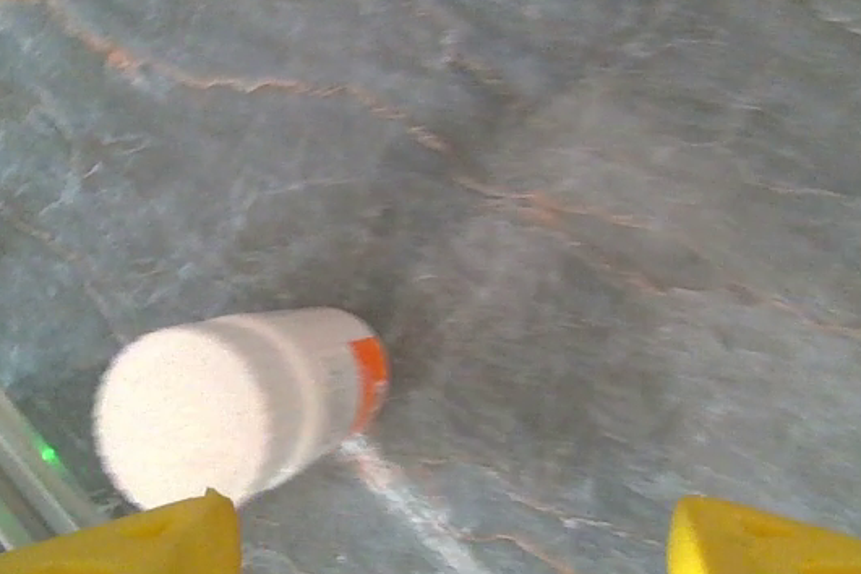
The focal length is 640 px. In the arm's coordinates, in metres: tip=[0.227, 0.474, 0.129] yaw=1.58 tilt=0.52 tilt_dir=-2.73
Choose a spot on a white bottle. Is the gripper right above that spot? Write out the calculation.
White bottle: at (229, 402)
Where the gripper would land: (527, 410)
Error right in the picture ≈ -0.052 m
Error up in the picture ≈ 0.012 m
Picture right, in the arm's axes = (cos(yaw), sin(yaw)) = (cos(1.58), sin(1.58)) = (-0.009, 1.000)
Picture up, in the arm's axes = (-sin(yaw), cos(yaw)) = (-1.000, -0.009)
Move = error right × picture right + error up × picture up = -0.052 × (-0.009, 1.000) + 0.012 × (-1.000, -0.009) = (-0.012, -0.052) m
Target = tip + move = (0.227, 0.474) + (-0.012, -0.052) = (0.215, 0.422) m
Distance to move = √((-0.012)² + (-0.052)²) = 0.053 m
Lined up (within 0.02 m)? 0.053 ≥ 0.02, so no
